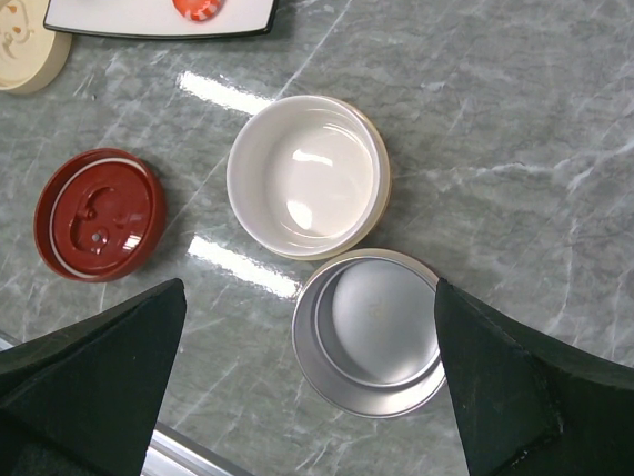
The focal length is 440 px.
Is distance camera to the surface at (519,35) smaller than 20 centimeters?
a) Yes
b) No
b
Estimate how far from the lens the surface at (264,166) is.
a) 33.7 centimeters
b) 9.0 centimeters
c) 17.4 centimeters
a
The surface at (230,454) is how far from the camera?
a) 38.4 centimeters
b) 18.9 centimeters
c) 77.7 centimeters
a
